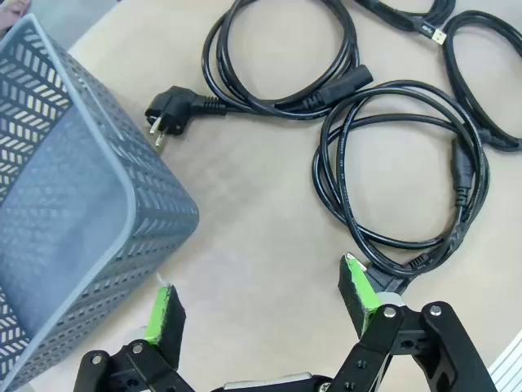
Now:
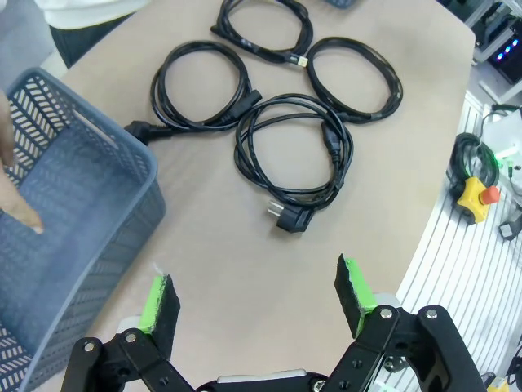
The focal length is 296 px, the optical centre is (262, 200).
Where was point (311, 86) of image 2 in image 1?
[446, 77]
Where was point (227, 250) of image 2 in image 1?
[270, 301]
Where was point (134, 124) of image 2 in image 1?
[171, 92]
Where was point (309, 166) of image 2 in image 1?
[421, 202]
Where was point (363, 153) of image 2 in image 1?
[496, 197]
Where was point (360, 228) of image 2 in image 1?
[460, 308]
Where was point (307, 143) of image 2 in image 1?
[427, 165]
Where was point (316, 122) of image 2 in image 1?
[445, 133]
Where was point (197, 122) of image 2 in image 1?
[266, 100]
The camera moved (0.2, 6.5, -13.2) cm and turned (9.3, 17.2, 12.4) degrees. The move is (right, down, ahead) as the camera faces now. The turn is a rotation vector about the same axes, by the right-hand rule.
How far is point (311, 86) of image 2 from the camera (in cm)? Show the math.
Match in image 1: (446, 77)
Lens distortion: too large to triangulate
Estimated depth ≈ 42.6 cm
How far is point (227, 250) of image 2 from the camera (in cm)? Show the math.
Match in image 1: (270, 301)
Lens distortion: small
Without the rotation = (270, 301) rotated by (-9.3, -17.2, -12.4) degrees = (207, 368)
Shift in y = 368 - 250 = 118 px
Pixels from centre = 368 - 200 = 168 px
Depth = (focal length * move down - pixels from centre * move ahead) / shift = (296 * 6.5 - 168 * (-13.2)) / 118 = (1924 - (-2217.6)) / 118 = 4141.6 / 118 = 35.1 cm
